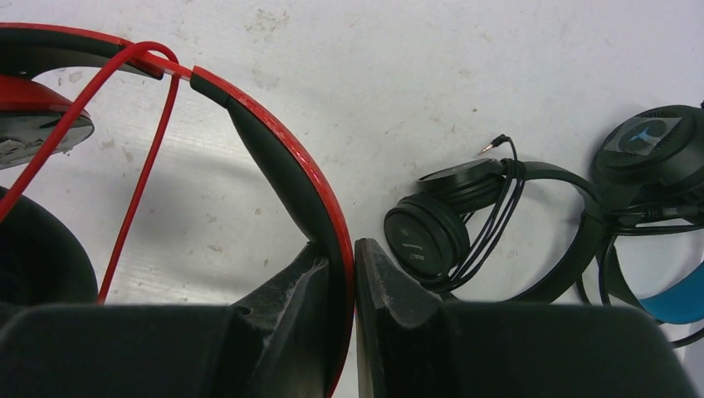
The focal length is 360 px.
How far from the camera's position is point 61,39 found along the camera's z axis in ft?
0.385

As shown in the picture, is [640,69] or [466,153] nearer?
[466,153]

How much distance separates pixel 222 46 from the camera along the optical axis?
294 mm

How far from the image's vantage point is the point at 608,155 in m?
0.335

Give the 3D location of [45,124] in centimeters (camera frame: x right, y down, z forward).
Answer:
(-11.7, -2.8, 13.7)

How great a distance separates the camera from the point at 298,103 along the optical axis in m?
0.307

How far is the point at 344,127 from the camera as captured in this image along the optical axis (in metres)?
0.315

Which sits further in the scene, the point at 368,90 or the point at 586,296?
the point at 586,296

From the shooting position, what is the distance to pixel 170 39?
28.6cm

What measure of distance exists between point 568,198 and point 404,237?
7.73 inches

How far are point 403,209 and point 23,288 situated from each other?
0.220 meters

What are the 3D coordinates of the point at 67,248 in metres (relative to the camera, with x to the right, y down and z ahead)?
(-0.134, 0.024, 0.169)

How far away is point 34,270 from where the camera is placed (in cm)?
15.0

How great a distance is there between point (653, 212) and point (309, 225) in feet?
1.038

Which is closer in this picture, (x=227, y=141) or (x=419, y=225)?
(x=419, y=225)

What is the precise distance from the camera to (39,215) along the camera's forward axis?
0.548 feet

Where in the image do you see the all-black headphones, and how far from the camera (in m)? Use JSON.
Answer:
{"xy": [447, 224], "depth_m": 0.263}

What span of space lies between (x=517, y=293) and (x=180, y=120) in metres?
0.342
